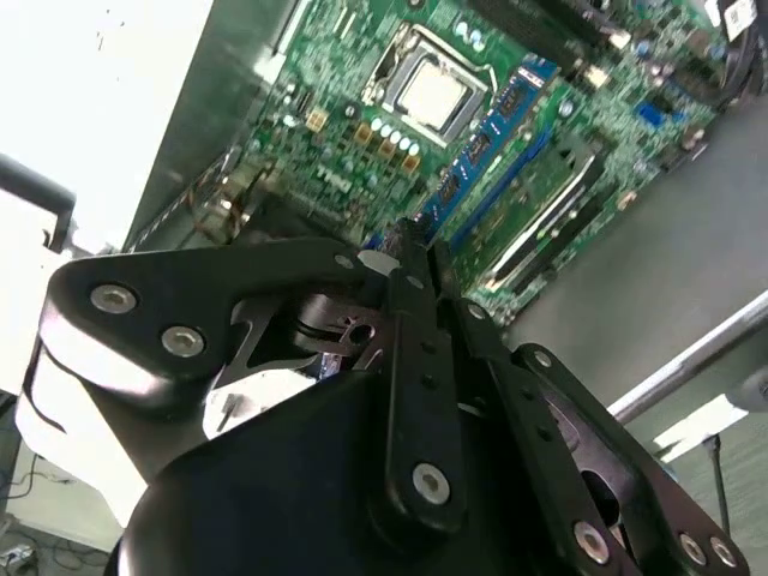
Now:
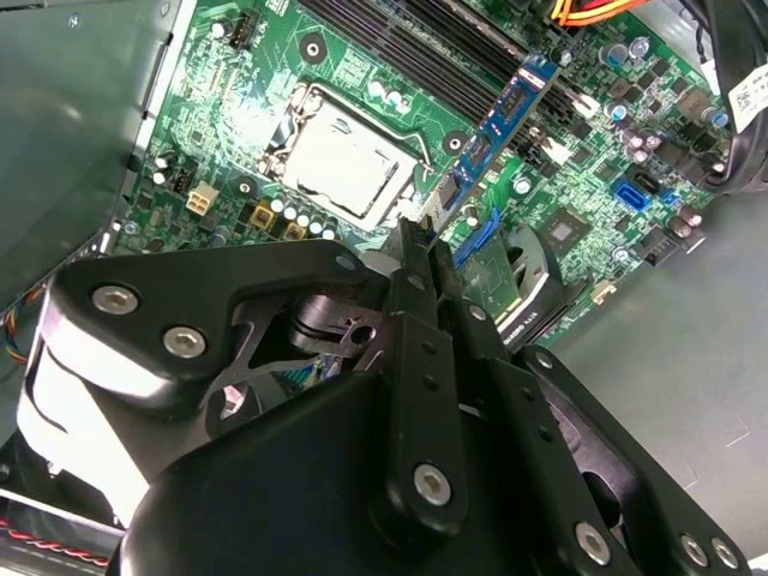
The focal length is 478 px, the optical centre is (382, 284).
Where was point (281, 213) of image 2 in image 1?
[378, 131]
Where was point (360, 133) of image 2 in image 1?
[445, 66]
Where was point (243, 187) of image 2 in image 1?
[347, 112]
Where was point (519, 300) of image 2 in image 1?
[571, 177]
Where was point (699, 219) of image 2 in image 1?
[701, 132]
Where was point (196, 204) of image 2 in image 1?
[313, 122]
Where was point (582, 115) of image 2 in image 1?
[616, 47]
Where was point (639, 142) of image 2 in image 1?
[657, 70]
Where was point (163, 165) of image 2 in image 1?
[292, 90]
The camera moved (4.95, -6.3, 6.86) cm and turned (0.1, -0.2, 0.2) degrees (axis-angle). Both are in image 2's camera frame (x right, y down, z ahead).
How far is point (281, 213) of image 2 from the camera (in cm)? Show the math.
Match in image 1: (378, 131)
Lens distortion: small
Without the rotation = (378, 131) rotated by (-0.1, 0.2, -0.2) degrees = (379, 132)
Parallax in x = 379 − 281 = 98 px
Pixels from centre = 379 − 382 = -3 px
Depth = (focal length × move right − pixels from centre × move ahead) ÷ parallax = (478 × 4.95 − (-3) × 6.86) ÷ 98 = (2366.1 − (-20.58)) ÷ 98 = 2386.68 ÷ 98 = 24.4 cm
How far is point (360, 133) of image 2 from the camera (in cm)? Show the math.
Match in image 1: (445, 66)
Lens distortion: small
Without the rotation = (445, 66) rotated by (-0.1, 0.2, -0.2) degrees = (446, 67)
Parallax in x = 446 − 360 = 86 px
Pixels from centre = 446 − 382 = 64 px
Depth = (focal length × move right − pixels from centre × move ahead) ÷ parallax = (478 × 4.95 − 64 × 6.86) ÷ 86 = (2366.1 − 439.04) ÷ 86 = 1927.06 ÷ 86 = 22.4 cm
